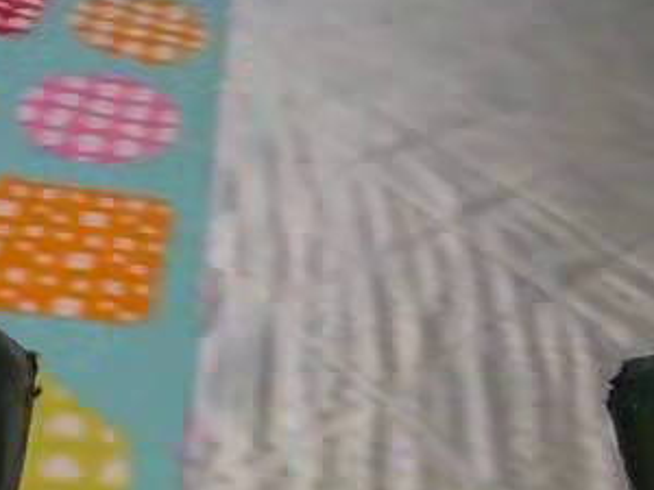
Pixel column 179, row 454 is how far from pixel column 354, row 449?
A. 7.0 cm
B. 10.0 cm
B
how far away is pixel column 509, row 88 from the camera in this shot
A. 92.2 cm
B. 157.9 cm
A
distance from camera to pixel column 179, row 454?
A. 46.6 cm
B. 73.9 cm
A
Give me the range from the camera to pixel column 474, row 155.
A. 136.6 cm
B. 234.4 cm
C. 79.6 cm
C
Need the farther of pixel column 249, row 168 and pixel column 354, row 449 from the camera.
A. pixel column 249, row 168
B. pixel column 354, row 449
A
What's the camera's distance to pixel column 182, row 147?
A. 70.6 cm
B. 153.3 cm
A
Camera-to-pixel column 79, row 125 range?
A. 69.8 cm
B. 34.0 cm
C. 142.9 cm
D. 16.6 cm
A
